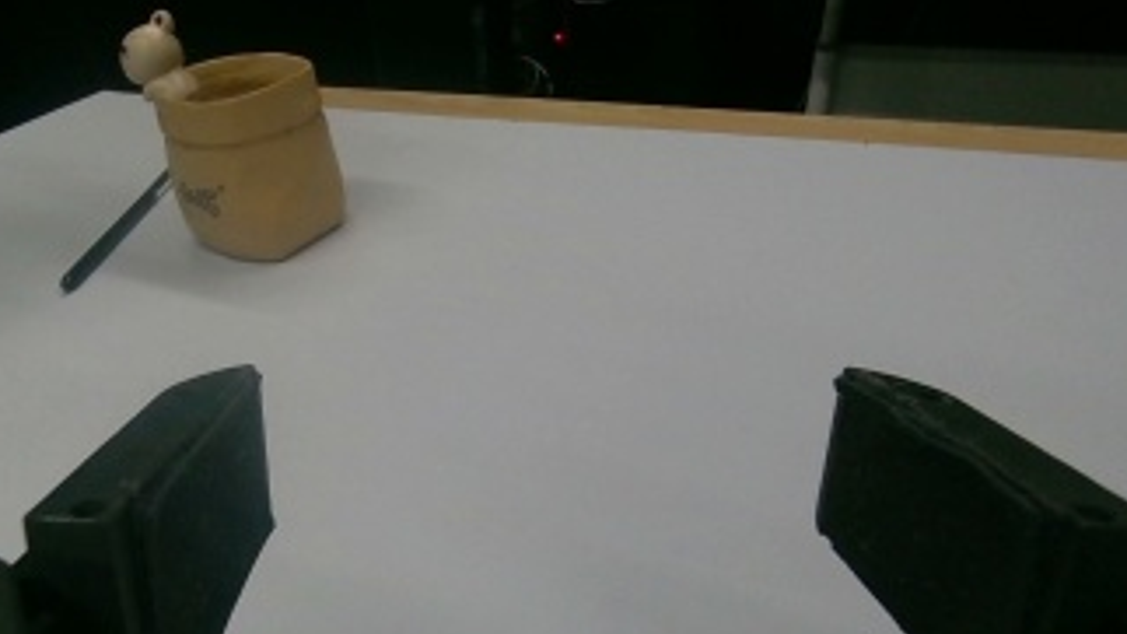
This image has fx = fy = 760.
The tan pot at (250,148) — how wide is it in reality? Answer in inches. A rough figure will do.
approximately 3 in

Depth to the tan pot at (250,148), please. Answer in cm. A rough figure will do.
approximately 32 cm

